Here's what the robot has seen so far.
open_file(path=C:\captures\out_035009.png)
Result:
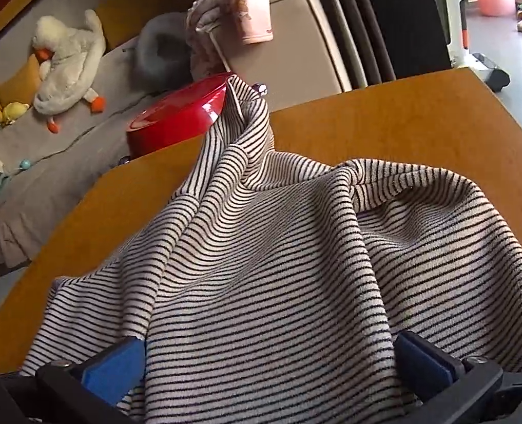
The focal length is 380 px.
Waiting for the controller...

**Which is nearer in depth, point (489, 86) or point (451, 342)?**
Point (451, 342)

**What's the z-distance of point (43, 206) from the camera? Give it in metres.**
Approx. 1.15m

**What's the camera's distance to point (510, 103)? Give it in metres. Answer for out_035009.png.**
Approx. 1.27m

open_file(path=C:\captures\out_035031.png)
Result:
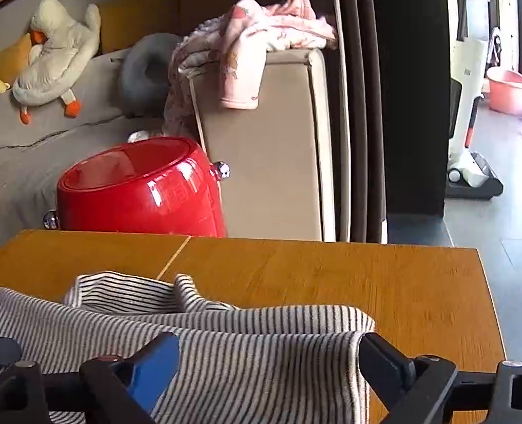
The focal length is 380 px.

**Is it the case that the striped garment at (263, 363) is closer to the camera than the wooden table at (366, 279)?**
Yes

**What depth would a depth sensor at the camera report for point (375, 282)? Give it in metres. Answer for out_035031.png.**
Approx. 0.27m

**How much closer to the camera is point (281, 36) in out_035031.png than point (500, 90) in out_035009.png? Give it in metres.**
0.67m

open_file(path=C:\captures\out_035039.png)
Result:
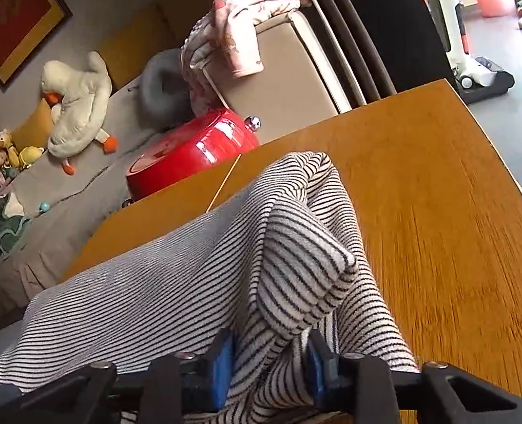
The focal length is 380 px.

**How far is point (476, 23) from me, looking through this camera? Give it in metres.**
Approx. 2.39m

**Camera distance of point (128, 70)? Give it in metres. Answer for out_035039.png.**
Approx. 1.58m

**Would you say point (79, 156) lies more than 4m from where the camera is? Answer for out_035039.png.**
No

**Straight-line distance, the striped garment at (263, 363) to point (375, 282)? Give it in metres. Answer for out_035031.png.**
Approx. 0.12m

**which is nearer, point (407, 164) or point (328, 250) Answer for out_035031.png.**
Point (328, 250)

